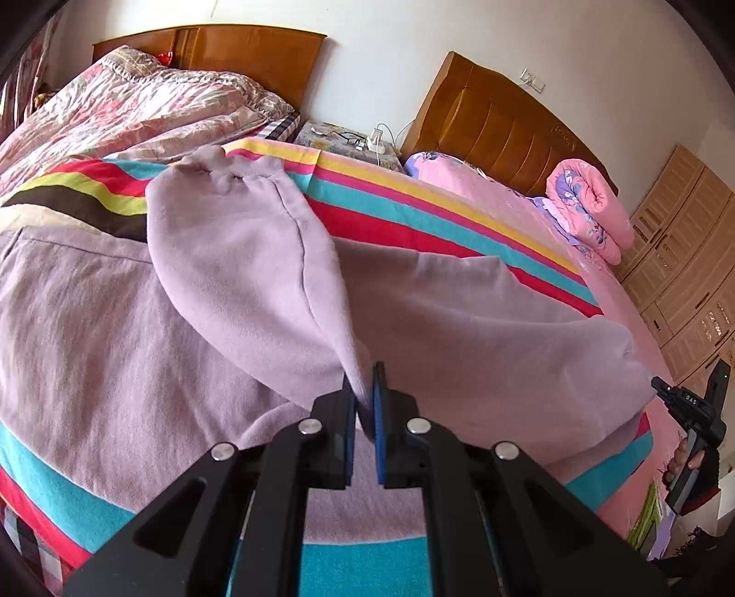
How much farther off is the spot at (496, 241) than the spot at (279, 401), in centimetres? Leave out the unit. 29.7
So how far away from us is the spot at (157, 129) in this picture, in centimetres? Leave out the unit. 55.9
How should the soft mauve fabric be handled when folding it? Grip it by an edge and move it slowly so it lies flat without bunching up.
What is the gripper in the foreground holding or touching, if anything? A piece of mauve fabric
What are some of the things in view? Beds, headboards, bedding, mauve fabric, wardrobe, another gripper
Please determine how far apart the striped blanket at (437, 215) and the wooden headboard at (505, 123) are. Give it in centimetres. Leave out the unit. 131.3
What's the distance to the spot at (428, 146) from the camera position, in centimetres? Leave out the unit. 130.8
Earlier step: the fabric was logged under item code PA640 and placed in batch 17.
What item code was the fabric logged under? PA640
